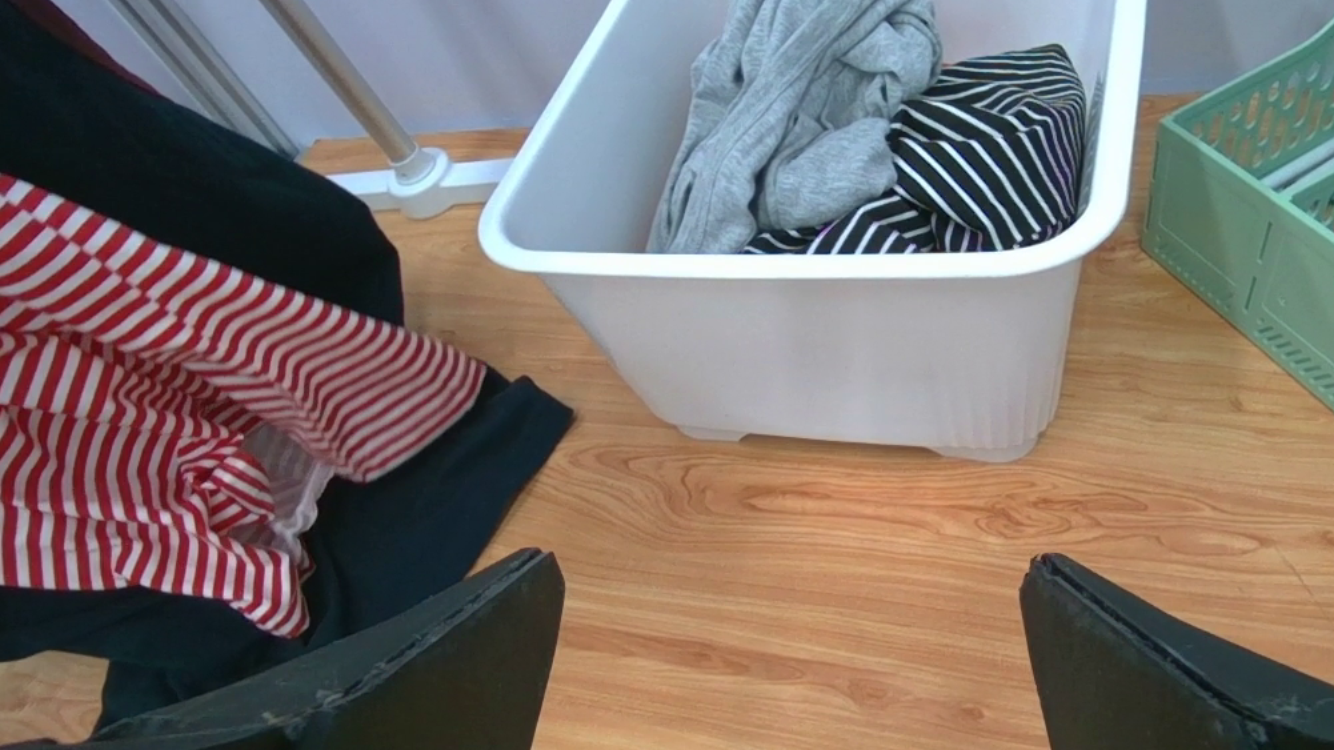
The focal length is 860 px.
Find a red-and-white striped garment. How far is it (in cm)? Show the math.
Pixel: (156, 376)
Edge pixels: (92, 588), (217, 263)
Apparent size = sqrt((217 - 92)^2 + (588 - 263)^2) = 348 px
Actual size: about 16.9 cm
Distance = focal length * actual size / apparent size = 860 * 16.9 / 348 = 41.8 cm
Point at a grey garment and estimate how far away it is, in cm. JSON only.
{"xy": [814, 67], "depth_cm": 41.8}
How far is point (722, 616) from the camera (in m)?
0.444
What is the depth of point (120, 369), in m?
0.410
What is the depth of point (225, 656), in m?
0.480
